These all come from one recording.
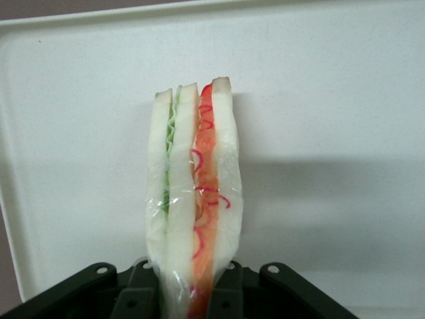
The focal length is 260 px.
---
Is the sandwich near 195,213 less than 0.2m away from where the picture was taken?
yes
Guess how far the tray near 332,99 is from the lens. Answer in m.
0.193m
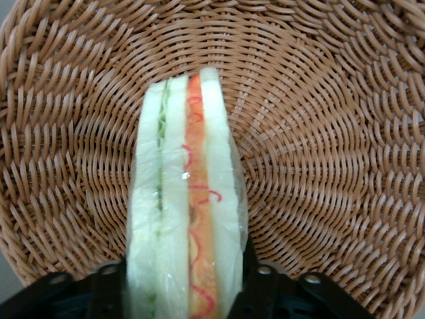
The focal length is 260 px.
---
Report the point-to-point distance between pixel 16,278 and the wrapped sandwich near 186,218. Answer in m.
0.216m
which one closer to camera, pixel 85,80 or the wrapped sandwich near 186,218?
the wrapped sandwich near 186,218
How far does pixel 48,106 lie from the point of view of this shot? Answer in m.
0.175m
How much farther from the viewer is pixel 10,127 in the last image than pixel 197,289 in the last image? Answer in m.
0.054m
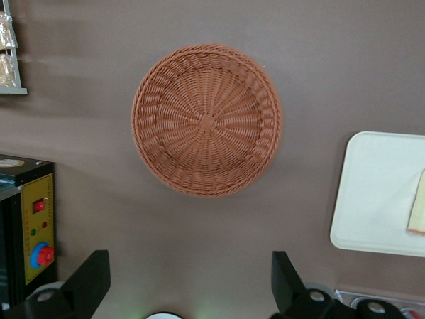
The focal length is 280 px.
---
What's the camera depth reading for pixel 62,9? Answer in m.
0.563m
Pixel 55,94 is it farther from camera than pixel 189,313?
no
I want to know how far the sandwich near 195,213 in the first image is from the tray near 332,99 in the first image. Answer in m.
0.143m
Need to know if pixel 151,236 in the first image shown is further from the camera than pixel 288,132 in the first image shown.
no
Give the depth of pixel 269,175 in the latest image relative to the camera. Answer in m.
0.600m
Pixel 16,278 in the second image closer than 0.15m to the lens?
no
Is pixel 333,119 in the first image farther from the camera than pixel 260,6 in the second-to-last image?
yes
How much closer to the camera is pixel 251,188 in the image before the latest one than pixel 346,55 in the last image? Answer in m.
0.337m
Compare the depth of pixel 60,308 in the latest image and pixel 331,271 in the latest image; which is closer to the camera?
pixel 60,308 in the latest image
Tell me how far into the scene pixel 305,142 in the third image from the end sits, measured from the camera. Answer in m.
0.201m
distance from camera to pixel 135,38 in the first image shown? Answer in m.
0.198m
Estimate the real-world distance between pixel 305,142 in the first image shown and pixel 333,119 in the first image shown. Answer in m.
0.027m
